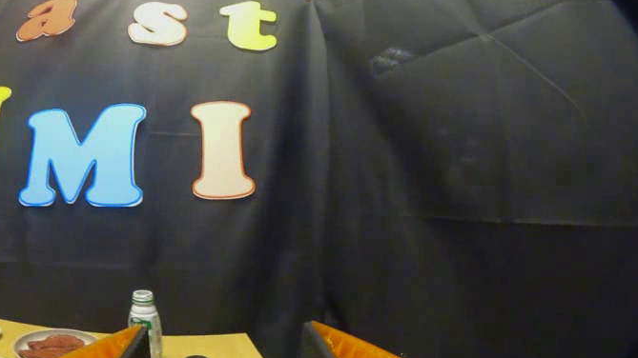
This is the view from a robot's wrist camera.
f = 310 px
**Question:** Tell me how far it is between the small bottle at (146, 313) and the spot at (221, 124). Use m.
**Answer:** About 0.572 meters

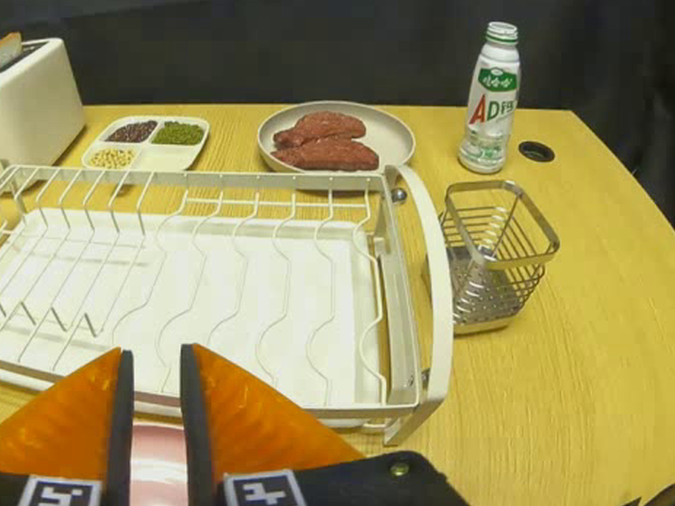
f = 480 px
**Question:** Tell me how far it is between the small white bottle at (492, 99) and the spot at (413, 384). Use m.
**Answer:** About 0.395 meters

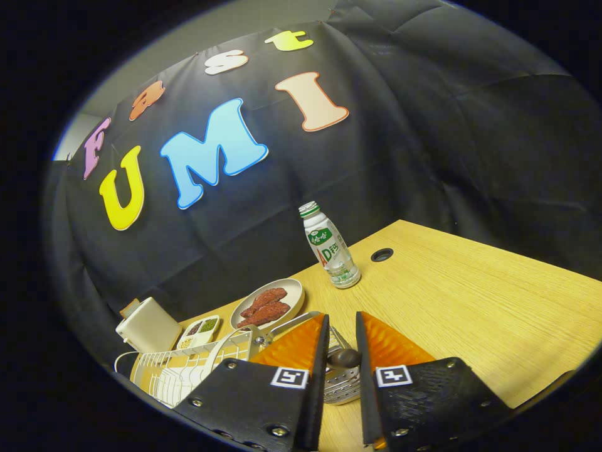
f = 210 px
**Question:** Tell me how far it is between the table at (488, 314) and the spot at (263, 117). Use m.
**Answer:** About 0.738 meters

